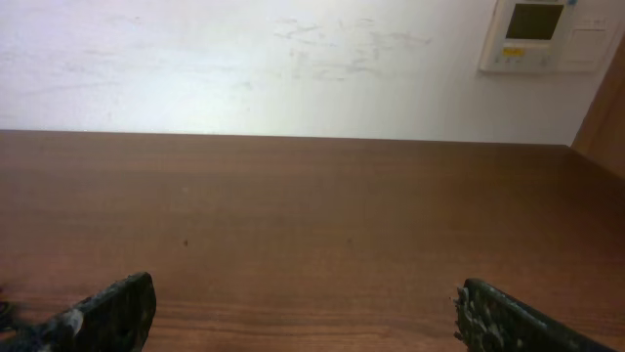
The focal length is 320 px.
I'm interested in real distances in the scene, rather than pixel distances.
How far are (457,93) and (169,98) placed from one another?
1.763 ft

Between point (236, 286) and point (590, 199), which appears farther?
point (590, 199)

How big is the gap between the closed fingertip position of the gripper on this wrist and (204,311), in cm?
22.6

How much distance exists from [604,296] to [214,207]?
17.23 inches

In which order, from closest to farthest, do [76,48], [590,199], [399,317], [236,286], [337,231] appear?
[399,317] < [236,286] < [337,231] < [590,199] < [76,48]

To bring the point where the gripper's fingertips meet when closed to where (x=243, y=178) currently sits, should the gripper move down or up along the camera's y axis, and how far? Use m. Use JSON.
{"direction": "up", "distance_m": 0.030}

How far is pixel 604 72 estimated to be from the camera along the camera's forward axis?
57.4cm

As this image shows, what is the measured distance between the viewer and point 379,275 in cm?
32.6

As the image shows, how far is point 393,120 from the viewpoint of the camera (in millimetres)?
617

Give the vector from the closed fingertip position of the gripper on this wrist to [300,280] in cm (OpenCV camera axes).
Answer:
(-0.9, 7.0, 22.2)

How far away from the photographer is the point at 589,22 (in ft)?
1.737

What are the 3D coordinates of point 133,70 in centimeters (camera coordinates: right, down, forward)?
(-31.4, -18.6, 56.0)

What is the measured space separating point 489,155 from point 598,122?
20.9 centimetres

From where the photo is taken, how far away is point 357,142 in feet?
2.024

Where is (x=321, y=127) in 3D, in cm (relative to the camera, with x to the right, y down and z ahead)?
(2.4, -9.3, 62.1)

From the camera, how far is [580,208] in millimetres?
448

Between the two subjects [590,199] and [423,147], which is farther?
[423,147]

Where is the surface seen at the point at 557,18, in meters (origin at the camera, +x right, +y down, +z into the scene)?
(0.412, -0.261, 0.523)

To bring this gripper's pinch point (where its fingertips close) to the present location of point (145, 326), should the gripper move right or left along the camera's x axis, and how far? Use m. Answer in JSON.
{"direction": "left", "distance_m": 0.047}

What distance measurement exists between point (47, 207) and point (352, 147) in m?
0.469

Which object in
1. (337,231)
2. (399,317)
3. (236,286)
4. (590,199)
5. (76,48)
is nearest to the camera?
(399,317)

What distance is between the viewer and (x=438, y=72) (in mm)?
572

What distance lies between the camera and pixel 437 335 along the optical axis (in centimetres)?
27.0

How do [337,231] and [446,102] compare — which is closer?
[337,231]

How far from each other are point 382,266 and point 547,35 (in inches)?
20.05

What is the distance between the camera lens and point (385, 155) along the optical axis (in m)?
0.569

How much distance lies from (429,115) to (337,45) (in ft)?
0.734
